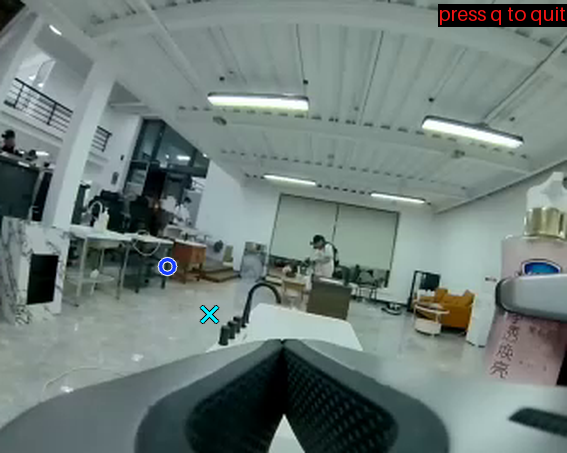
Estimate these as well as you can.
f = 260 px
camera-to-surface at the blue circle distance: 3.92 m
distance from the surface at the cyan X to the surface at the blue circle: 1.22 m
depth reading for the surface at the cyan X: 3.24 m
